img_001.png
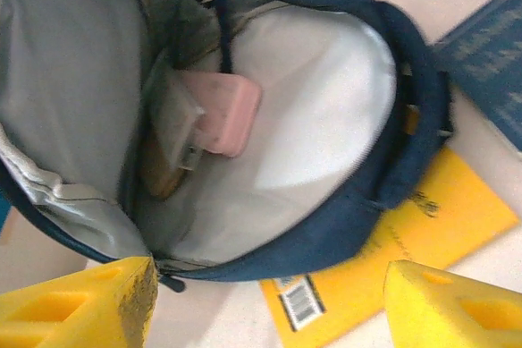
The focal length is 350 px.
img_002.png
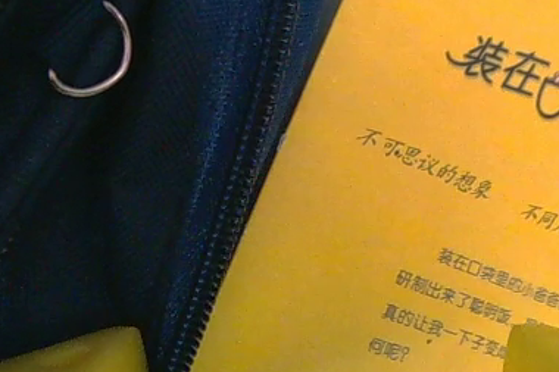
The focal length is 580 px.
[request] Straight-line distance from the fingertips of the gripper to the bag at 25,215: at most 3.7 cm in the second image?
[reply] No.
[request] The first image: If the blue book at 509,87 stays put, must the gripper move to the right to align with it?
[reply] Yes.
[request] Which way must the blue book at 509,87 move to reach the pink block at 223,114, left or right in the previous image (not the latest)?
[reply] Left.
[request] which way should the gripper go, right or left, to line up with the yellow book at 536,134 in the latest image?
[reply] Right.
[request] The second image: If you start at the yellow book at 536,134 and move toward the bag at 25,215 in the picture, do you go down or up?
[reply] Down.
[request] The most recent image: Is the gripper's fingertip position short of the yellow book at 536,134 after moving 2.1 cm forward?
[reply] Yes.
